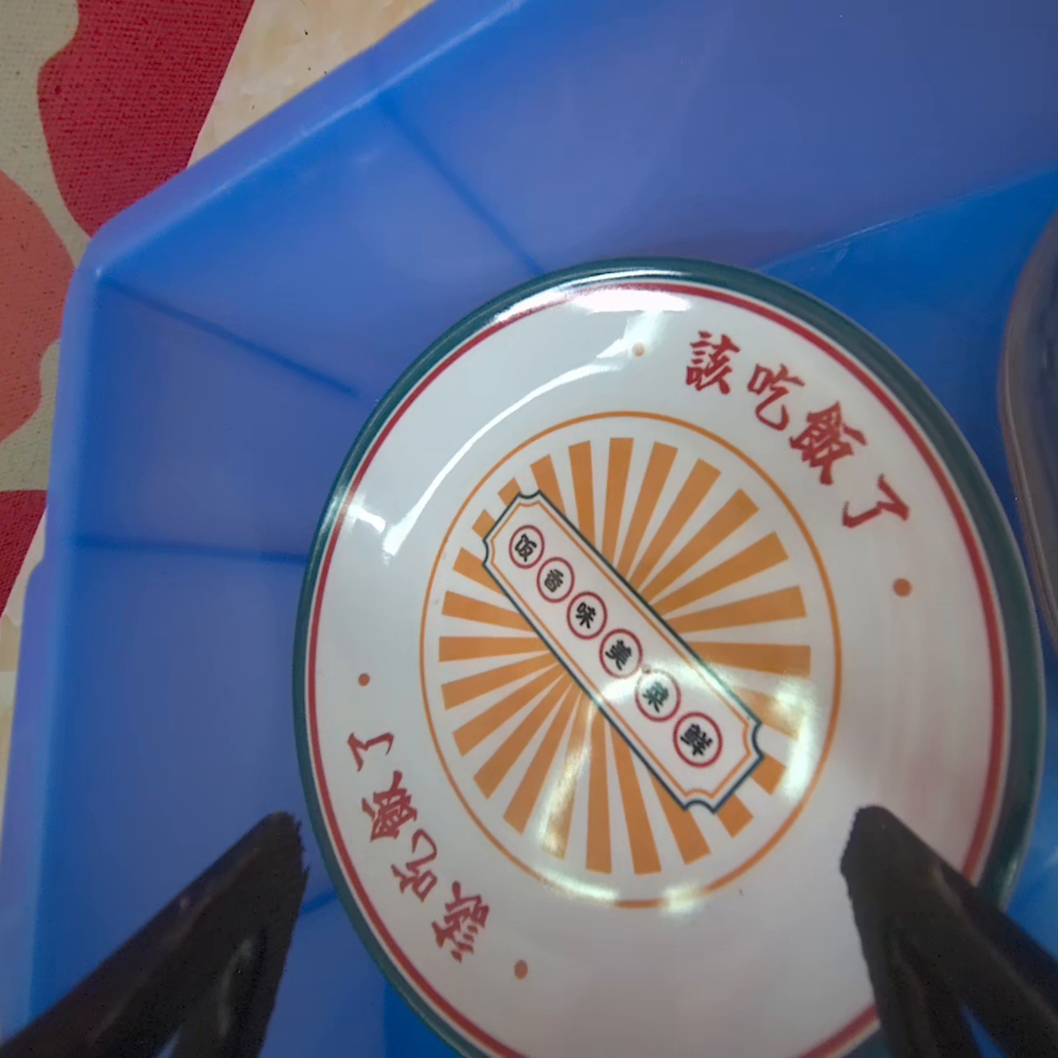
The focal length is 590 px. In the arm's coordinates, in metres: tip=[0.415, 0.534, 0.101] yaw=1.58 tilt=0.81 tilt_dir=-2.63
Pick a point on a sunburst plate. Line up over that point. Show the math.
Sunburst plate: pixel (632, 642)
Where the gripper would land: (660, 780)
Gap right in the picture ≈ -0.007 m
Gap up in the picture ≈ 0.030 m
Picture right, in the arm's axes = (cos(yaw), sin(yaw)) = (cos(1.58), sin(1.58)) = (-0.009, 1.000)
Picture up, in the arm's axes = (-sin(yaw), cos(yaw)) = (-1.000, -0.009)
Move = gap right × picture right + gap up × picture up = -0.007 × (-0.009, 1.000) + 0.030 × (-1.000, -0.009) = (-0.030, -0.007) m
Target = tip + move = (0.415, 0.534) + (-0.030, -0.007) = (0.385, 0.527) m
Length of the move = √((-0.030)² + (-0.007)²) = 0.031 m
Lined up before moving (within 0.02 m)? 0.031 ≥ 0.02, so no
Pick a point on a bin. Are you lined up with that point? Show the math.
Bin: pixel (229, 459)
Where the gripper would land: (660, 780)
Gap right in the picture ≈ -0.117 m
Gap up in the picture ≈ 0.079 m
Picture right, in the arm's axes = (cos(yaw), sin(yaw)) = (cos(1.58), sin(1.58)) = (-0.009, 1.000)
Picture up, in the arm's axes = (-sin(yaw), cos(yaw)) = (-1.000, -0.009)
Move = gap right × picture right + gap up × picture up = -0.117 × (-0.009, 1.000) + 0.079 × (-1.000, -0.009) = (-0.078, -0.118) m
Target = tip + move = (0.415, 0.534) + (-0.078, -0.118) = (0.337, 0.416) m
Length of the move = √((-0.078)² + (-0.118)²) = 0.141 m
Lined up (within 0.02 m)? 0.141 ≥ 0.02, so no
